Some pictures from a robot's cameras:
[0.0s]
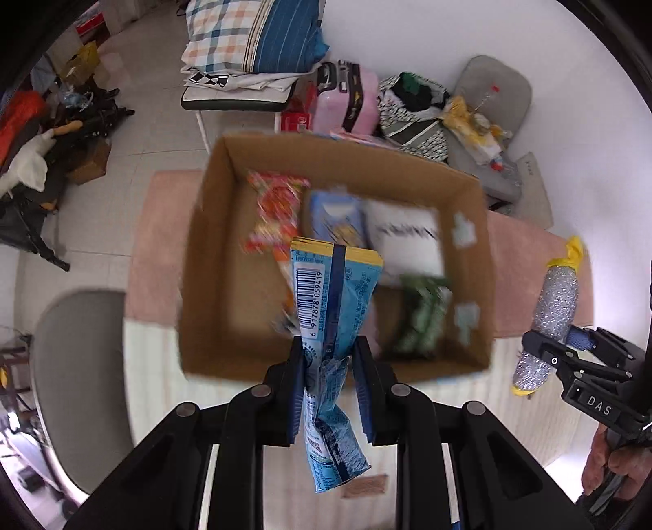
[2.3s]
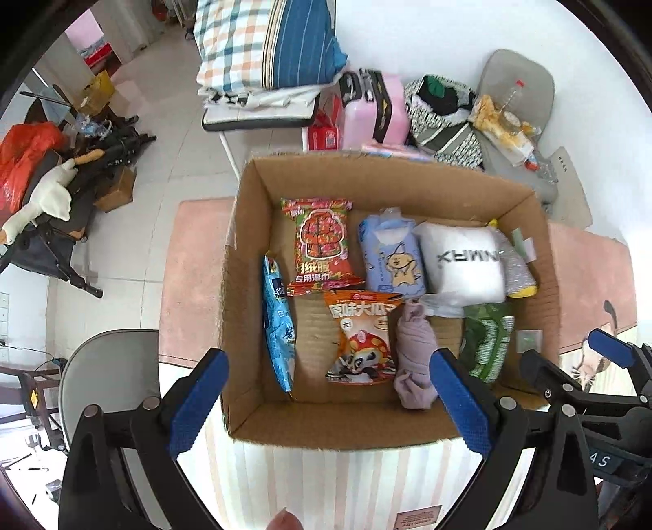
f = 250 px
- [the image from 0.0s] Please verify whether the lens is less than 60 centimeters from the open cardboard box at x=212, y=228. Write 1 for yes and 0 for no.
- 1
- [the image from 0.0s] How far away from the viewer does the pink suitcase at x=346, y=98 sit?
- Approximately 66.9 centimeters
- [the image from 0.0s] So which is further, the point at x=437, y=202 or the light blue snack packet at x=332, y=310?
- The point at x=437, y=202
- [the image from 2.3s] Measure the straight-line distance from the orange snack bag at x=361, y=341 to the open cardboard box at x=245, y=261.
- Approximately 13.5 centimeters
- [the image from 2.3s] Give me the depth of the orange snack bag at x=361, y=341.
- Approximately 24.2 centimeters
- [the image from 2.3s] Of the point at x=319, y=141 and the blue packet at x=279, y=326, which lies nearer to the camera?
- The blue packet at x=279, y=326
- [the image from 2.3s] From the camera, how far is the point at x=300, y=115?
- Approximately 70.3 centimeters
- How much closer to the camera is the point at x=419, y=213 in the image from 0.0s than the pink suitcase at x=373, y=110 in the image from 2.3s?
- 34.7 centimeters
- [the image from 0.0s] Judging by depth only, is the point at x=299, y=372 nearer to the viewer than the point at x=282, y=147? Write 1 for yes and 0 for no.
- 1
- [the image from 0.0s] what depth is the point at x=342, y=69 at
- Approximately 67.3 centimeters
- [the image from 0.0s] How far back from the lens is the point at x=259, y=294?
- Approximately 30.6 centimeters
